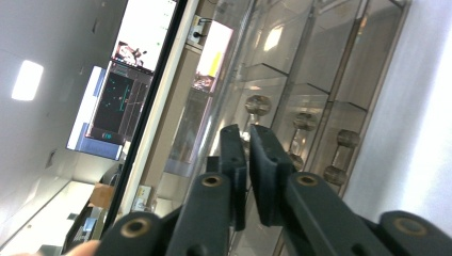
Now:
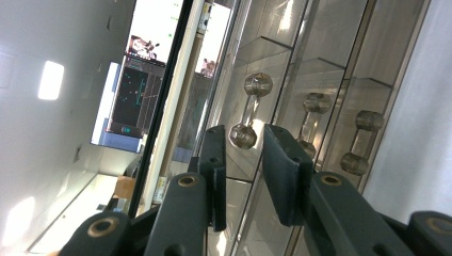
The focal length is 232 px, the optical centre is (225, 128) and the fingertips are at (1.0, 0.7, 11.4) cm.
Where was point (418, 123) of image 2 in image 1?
[387, 142]
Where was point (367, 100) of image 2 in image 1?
[346, 121]
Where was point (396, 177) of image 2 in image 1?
[368, 188]
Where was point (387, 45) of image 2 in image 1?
[363, 75]
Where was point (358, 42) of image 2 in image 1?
[340, 72]
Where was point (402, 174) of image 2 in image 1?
[374, 185]
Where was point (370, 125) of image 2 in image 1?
[348, 142]
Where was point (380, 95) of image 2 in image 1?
[357, 117]
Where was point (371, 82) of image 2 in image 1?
[350, 106]
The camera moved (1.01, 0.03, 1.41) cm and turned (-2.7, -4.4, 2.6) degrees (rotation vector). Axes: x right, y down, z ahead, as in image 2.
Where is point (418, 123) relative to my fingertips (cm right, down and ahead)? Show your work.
In image 1: (387, 142)
Lens distortion: small
With the camera's turn undone = (387, 142) rotated by (2.7, 4.4, -2.6) degrees = (415, 123)
Disparity in x = 415 − 418 = -3 px, too small to triangulate
Estimated depth ≈ 12.1 cm
Right of the camera = (x − centre x) × depth ÷ focal length = (418 − 225) × 12.1 ÷ 232 = 10.1 cm
Down from the camera = (y − centre y) × depth ÷ focal length = (123 − 128) × 12.1 ÷ 232 = -0.3 cm
Offset = (right, down, depth) − fingertips = (10.1, -0.3, 12.1) − (1.0, 0.7, 11.4) = (9.1, -1.0, 0.7) cm
Would the fingertips close on that exact spot? no
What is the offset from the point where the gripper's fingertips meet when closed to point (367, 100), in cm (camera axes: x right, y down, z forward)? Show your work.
In image 1: (346, 121)
Lens distortion: small
With the camera's turn undone = (346, 121) rotated by (2.7, 4.4, -2.6) degrees = (369, 103)
Disparity in y = 103 − 100 = 3 px, too small to triangulate
Estimated depth ≈ 11.7 cm
Right of the camera = (x − centre x) × depth ÷ focal length = (367 − 225) × 11.7 ÷ 232 = 7.2 cm
Down from the camera = (y − centre y) × depth ÷ focal length = (100 − 128) × 11.7 ÷ 232 = -1.4 cm
Offset = (right, down, depth) − fingertips = (7.2, -1.4, 11.7) − (1.0, 0.7, 11.4) = (6.2, -2.1, 0.3) cm
Would the fingertips close on that exact spot? no
